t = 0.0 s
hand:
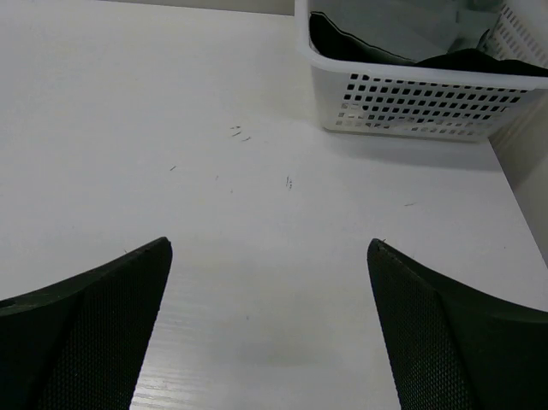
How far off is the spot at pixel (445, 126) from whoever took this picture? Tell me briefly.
Estimated at 13.9in.
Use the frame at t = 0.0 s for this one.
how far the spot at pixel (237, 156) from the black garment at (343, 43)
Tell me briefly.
Roughly 6.1in in a straight line.
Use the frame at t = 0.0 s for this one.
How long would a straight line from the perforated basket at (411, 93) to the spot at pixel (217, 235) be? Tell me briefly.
Looks like 8.6in.
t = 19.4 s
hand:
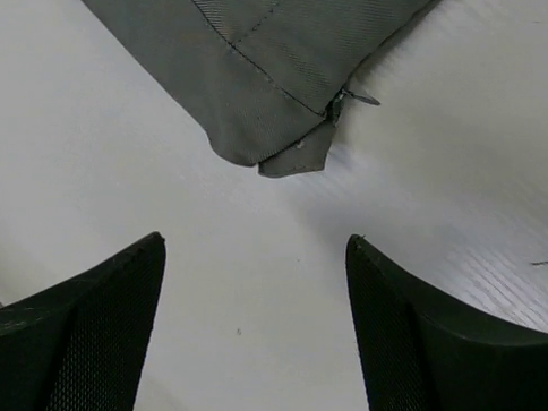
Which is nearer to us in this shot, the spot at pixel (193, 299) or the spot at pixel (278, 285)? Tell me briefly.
The spot at pixel (278, 285), by the look of it.
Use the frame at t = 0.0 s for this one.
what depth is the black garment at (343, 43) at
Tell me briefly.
The camera is 13.1in from the black garment at (343, 43).
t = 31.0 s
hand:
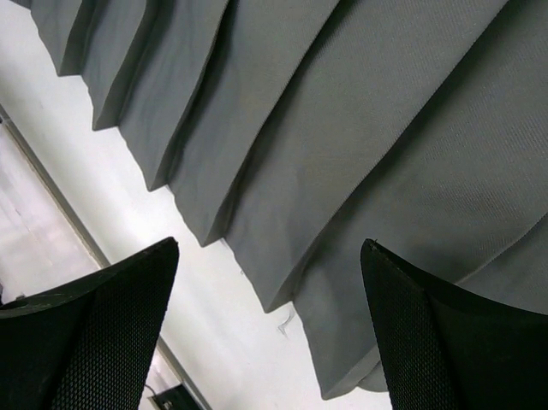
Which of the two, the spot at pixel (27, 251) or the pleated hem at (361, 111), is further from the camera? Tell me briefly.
It's the spot at pixel (27, 251).
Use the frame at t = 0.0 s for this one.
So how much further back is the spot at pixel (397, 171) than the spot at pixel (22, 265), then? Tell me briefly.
I'd say 3.2in.
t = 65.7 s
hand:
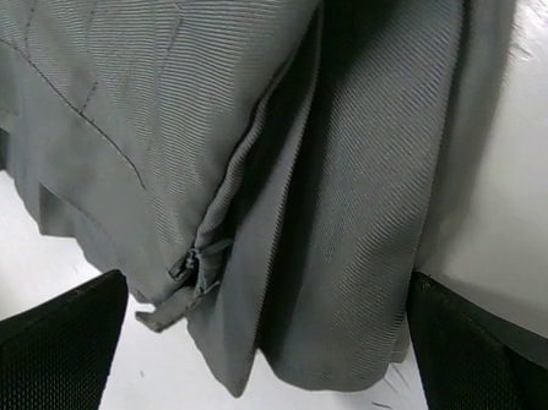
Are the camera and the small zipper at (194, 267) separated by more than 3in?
Yes.
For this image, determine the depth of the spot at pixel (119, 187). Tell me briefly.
7.9in or so.
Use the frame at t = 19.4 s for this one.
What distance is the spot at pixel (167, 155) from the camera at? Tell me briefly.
Close to 9.4in.
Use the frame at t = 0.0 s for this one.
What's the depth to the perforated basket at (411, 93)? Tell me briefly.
That's 12.1in.
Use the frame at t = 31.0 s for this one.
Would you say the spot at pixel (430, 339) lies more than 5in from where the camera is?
No.
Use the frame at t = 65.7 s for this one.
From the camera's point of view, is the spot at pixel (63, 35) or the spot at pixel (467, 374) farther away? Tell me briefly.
I think the spot at pixel (63, 35).
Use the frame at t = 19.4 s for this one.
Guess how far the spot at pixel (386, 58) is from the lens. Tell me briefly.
About 6.6in.
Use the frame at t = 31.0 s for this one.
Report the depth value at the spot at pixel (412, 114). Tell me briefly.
Roughly 5.8in.
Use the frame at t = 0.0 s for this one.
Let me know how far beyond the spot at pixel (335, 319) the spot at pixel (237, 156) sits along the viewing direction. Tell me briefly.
Around 3.7in, I think.
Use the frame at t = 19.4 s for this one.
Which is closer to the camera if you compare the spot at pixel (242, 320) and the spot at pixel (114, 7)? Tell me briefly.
The spot at pixel (114, 7).
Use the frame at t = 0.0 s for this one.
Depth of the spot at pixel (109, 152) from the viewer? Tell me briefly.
Close to 13.6in.
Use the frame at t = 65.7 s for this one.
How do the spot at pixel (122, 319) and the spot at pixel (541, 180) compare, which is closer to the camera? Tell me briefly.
It looks like the spot at pixel (541, 180) is nearer.
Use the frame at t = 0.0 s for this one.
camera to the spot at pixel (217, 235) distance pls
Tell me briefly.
Maybe 11.5in.
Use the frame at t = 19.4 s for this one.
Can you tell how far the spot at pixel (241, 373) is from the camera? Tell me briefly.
I'd say 10.9in.
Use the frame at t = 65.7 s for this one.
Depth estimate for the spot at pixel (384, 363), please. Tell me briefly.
5.8in or so.
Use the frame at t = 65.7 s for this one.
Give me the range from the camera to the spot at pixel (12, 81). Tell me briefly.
The depth is 8.7in.
